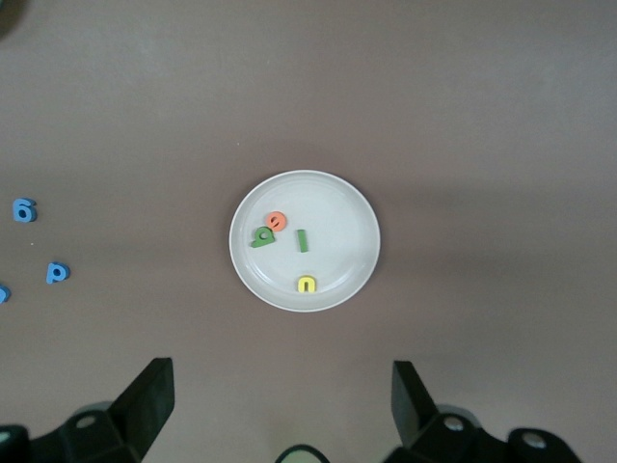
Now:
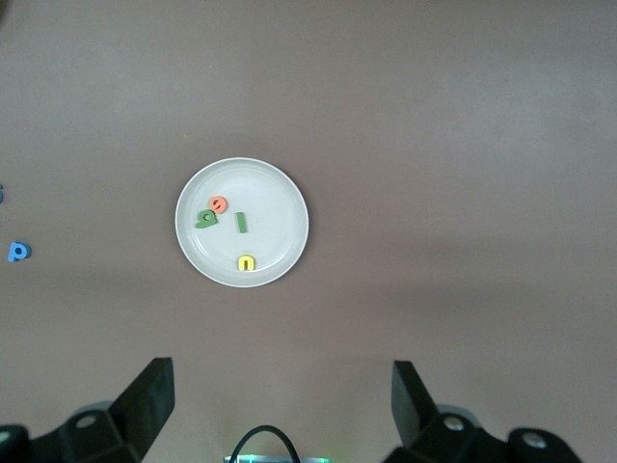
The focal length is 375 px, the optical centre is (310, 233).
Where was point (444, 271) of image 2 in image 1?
[528, 291]
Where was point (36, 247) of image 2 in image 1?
[75, 268]
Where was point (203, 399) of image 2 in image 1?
[257, 423]
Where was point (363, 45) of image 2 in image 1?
[451, 32]
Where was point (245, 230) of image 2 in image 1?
[306, 248]
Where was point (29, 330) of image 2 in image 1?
[72, 353]
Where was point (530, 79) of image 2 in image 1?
out of view
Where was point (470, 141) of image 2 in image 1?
[571, 145]
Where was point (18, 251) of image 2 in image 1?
[57, 272]
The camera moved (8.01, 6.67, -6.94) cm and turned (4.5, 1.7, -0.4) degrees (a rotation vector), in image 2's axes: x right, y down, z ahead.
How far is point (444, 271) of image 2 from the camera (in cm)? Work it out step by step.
Match in image 1: (528, 291)
Lens distortion: small
Corrected for the turn = (528, 291) rotated by (-4.5, -1.7, 0.4) degrees = (516, 322)
Parallax in x = 516 - 444 = 72 px
Pixels from centre = 516 - 310 = 206 px
Depth = (focal length × move right - pixels from centre × move ahead) / parallax = (375 × 8.01 - 206 × (-6.94)) / 72 = (3003.75 - (-1429.64)) / 72 = 4433.39 / 72 = 61.6 cm
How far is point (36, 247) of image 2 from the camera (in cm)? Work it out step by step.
Match in image 1: (75, 268)
Lens distortion: small
Corrected for the turn = (75, 268) rotated by (-4.5, -1.7, 0.4) degrees = (56, 297)
Parallax in y = 297 - 247 = 50 px
Pixels from centre = 297 - 233 = 64 px
Depth = (focal length × move down - pixels from centre × move ahead) / parallax = (375 × 6.67 - 64 × (-6.94)) / 50 = (2501.25 - (-444.16)) / 50 = 2945.41 / 50 = 58.9 cm
